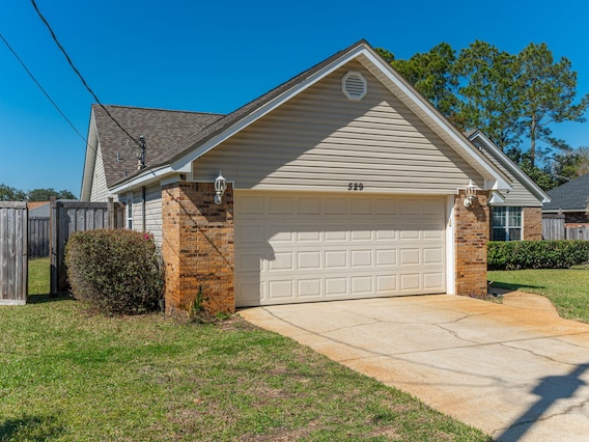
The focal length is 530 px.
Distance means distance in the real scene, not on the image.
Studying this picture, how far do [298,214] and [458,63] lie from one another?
3154 cm

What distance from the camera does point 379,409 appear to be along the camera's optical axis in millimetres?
4771

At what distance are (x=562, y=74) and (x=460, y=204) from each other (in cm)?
3302

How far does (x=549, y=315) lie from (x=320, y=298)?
14.0 ft

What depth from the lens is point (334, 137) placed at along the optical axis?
1040 centimetres

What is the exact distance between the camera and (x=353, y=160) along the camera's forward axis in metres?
10.6

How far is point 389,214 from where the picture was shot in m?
11.4

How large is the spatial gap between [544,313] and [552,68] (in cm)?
3443

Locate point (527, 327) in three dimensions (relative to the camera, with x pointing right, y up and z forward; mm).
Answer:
(3728, -1702, 8389)

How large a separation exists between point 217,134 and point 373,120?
3373 mm

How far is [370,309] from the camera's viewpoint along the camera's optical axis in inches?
391

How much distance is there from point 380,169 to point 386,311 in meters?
2.96

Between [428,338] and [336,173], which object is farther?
[336,173]

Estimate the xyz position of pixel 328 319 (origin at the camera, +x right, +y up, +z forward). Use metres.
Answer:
(0.58, -1.68, 9.05)

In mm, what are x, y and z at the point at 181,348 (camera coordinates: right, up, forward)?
(-1509, -1705, 7125)

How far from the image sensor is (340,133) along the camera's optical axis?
10.4 m

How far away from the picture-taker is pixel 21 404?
4.97 m

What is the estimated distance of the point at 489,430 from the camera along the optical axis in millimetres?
4309

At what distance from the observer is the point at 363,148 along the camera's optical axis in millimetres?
10670

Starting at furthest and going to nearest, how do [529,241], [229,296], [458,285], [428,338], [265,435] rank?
1. [529,241]
2. [458,285]
3. [229,296]
4. [428,338]
5. [265,435]

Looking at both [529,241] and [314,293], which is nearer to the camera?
[314,293]

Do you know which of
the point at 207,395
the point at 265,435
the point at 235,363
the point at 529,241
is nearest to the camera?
the point at 265,435

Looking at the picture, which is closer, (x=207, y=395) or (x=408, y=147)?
(x=207, y=395)
